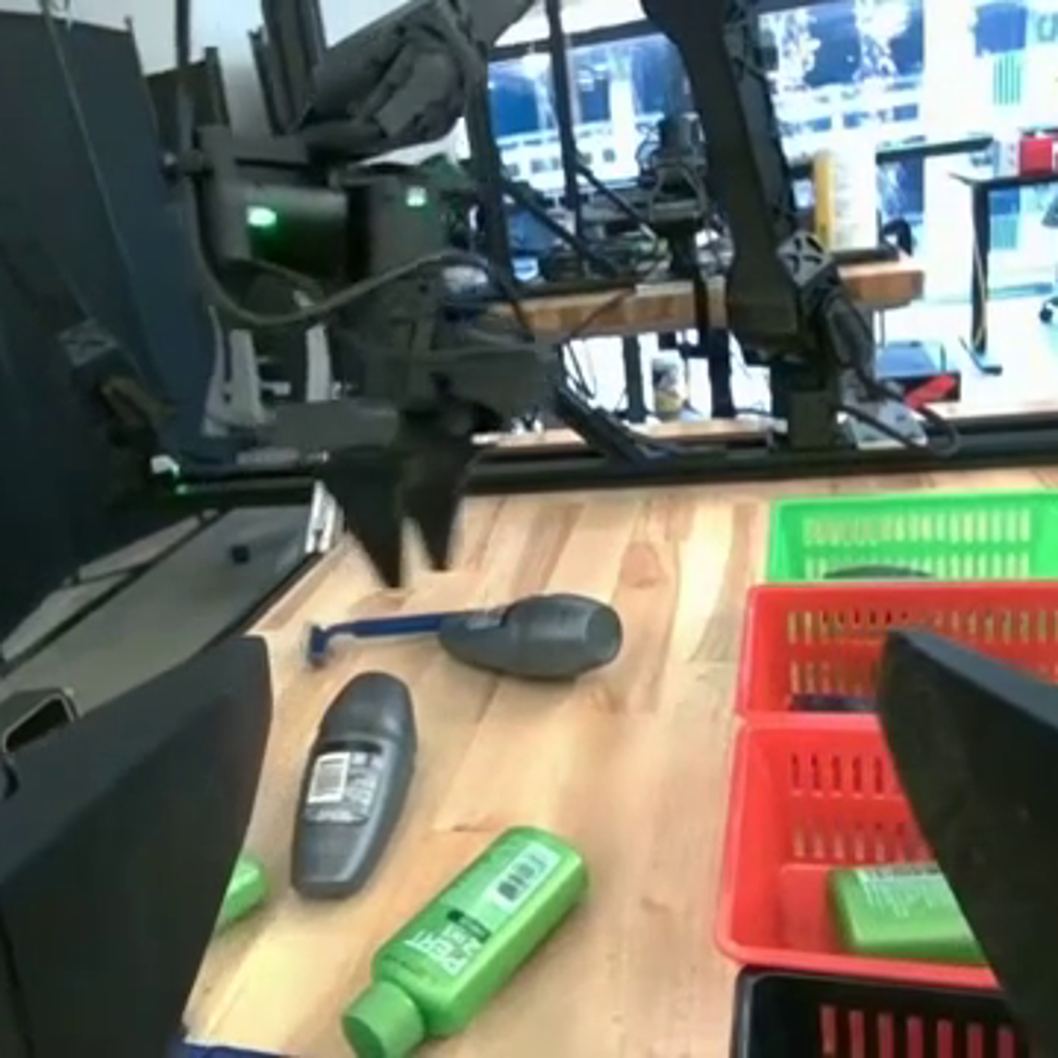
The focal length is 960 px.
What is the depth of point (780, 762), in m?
0.345
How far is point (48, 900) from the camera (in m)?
0.064
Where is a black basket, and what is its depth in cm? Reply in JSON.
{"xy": [809, 1015], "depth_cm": 24.3}
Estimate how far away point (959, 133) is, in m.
4.153
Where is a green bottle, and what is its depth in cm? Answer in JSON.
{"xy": [448, 959], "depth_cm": 30.6}
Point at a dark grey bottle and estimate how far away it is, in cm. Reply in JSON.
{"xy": [357, 774], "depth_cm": 39.9}
